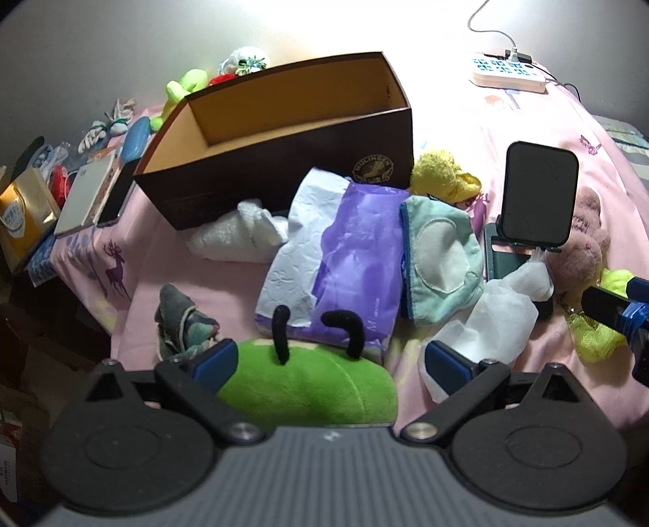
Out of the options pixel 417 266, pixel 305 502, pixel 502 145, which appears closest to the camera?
pixel 305 502

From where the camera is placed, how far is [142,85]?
88.0 cm

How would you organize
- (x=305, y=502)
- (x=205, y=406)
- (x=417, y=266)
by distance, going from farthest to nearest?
(x=417, y=266) > (x=205, y=406) > (x=305, y=502)

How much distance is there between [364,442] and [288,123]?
0.552 meters

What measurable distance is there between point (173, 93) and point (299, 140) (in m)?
0.567

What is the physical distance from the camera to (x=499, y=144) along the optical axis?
0.417 metres

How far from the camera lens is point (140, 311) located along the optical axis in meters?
0.354

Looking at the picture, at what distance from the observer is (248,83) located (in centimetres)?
44.4

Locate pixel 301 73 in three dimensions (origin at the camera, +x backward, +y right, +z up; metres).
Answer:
(-0.435, -0.057, 0.334)

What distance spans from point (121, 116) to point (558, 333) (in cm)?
137.8

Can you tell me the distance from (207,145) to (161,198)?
217mm

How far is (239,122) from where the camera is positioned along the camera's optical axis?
0.500 meters

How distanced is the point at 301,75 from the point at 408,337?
0.445m

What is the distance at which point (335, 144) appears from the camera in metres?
0.314

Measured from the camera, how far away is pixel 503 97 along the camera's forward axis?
1.667 ft

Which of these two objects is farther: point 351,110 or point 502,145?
point 351,110

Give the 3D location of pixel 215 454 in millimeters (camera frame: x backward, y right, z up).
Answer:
(-51, -25, -38)

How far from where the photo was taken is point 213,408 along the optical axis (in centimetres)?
6.7

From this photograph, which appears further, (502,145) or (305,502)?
(502,145)

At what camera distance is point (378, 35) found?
72.0 centimetres

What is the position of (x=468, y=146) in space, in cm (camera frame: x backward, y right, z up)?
(-42.1, 21.3, 19.6)

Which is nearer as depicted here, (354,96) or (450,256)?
(450,256)

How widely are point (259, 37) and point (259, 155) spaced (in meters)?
0.866
